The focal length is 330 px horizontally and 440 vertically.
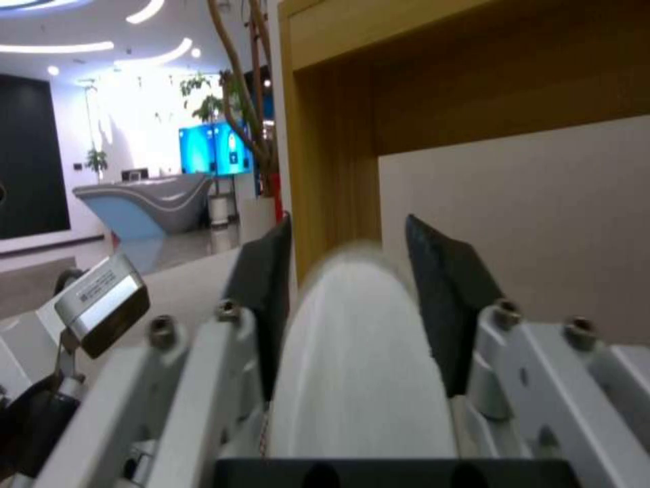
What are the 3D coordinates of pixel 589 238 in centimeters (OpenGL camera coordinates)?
(75.6, 1.2, -91.7)

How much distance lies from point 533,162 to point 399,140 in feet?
1.408

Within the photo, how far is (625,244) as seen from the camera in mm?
877

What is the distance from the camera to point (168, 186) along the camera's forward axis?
16.629 feet

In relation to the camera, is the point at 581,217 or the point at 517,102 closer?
the point at 517,102

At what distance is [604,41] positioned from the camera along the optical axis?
64.4 cm

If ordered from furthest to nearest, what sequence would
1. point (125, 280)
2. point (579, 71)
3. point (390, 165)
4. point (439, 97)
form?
1. point (390, 165)
2. point (439, 97)
3. point (579, 71)
4. point (125, 280)

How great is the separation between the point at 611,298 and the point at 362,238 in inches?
28.49

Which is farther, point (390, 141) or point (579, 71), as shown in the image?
point (390, 141)

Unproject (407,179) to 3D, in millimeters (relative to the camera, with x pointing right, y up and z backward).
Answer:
(298, 177, -1179)

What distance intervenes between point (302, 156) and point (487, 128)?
1.548 feet

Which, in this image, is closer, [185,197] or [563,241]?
[563,241]

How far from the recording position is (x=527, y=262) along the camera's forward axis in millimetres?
1006

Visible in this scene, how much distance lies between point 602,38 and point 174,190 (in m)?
5.388

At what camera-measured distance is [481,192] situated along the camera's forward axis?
41.43 inches

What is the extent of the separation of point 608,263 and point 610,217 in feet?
0.319

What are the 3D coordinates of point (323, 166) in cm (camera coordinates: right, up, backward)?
(-0.2, 12.4, -69.3)

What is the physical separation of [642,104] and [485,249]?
0.485 m

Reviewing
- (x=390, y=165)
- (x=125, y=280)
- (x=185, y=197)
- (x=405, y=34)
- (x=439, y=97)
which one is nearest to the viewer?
(x=125, y=280)

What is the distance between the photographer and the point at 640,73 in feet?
2.073

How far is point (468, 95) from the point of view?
0.785m

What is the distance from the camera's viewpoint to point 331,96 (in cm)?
72.3

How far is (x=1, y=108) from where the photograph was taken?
4614 mm
